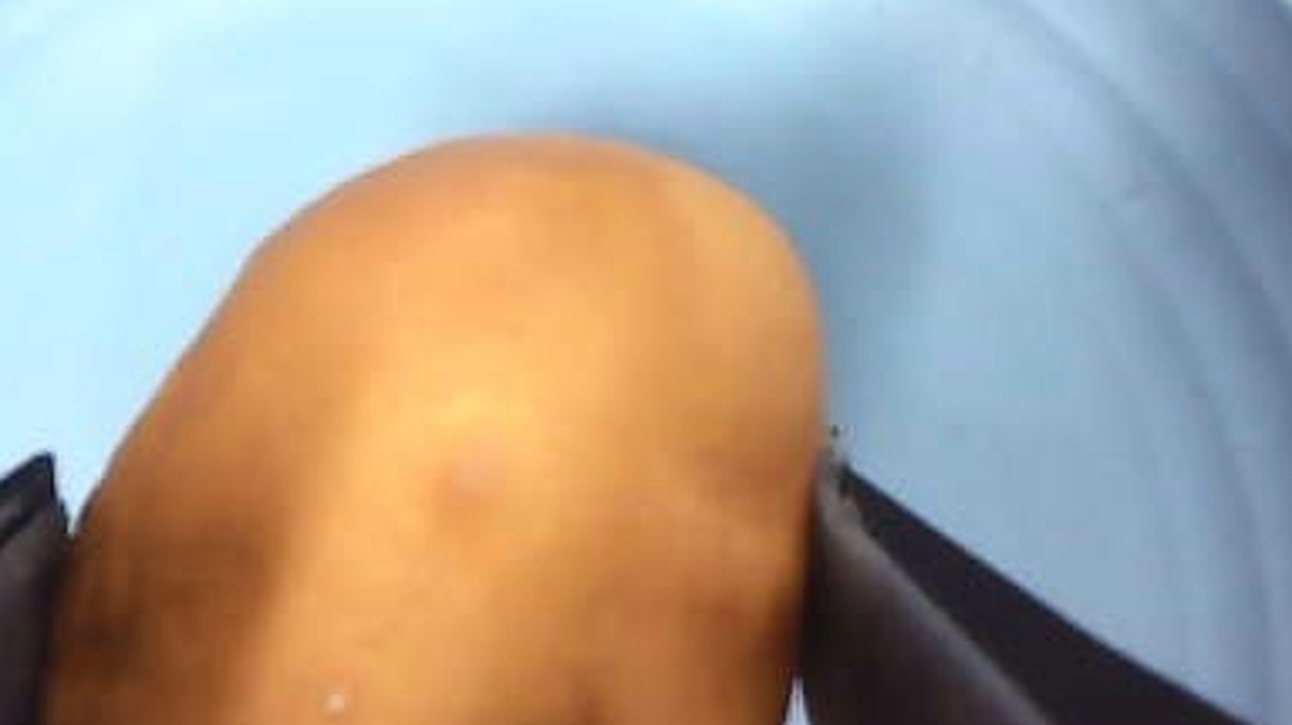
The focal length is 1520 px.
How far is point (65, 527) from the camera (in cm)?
12.6
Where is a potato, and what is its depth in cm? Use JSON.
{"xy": [433, 595], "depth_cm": 9.5}
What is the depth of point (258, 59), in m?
0.172
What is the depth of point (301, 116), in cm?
17.1
